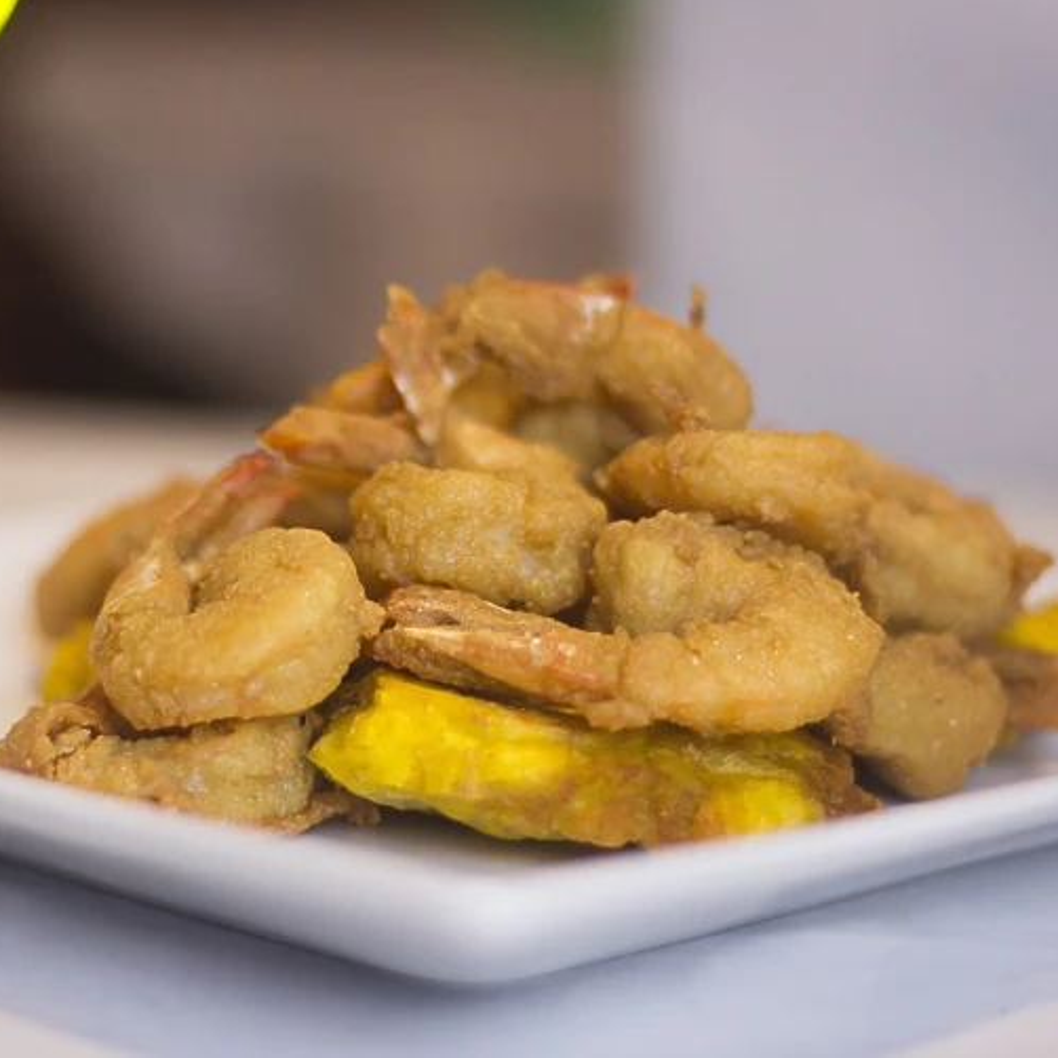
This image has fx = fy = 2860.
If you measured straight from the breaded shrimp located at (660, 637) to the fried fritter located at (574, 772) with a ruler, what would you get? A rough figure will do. About 19 mm, straight-line.
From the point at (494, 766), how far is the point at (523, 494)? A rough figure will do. They're about 47 mm apart.
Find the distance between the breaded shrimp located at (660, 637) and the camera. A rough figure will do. Estimated at 336 mm.
